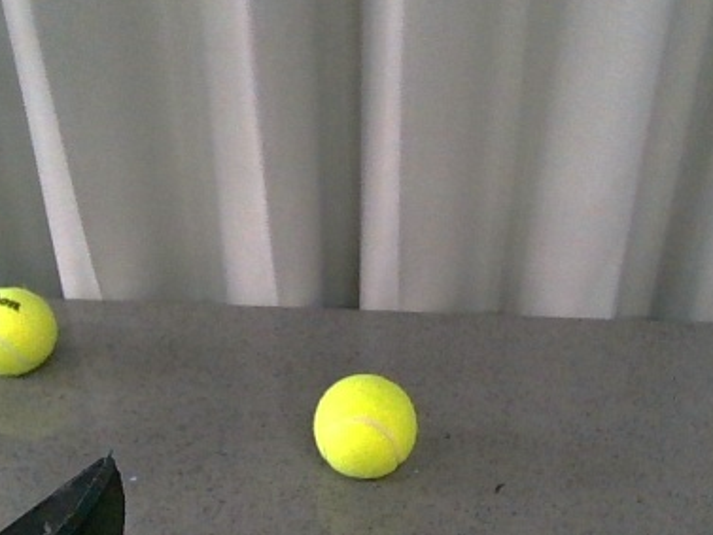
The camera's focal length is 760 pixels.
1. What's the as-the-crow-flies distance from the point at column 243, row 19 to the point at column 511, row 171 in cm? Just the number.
25.8
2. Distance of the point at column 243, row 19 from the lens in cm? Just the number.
58.0
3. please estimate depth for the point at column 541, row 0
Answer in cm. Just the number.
58.9
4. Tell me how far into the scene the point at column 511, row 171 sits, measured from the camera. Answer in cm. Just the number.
66.4
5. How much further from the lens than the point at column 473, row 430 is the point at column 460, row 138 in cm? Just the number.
9.3
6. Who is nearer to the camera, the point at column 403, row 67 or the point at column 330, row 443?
point at column 330, row 443
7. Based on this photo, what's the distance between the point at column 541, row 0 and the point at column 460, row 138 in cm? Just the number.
12.2
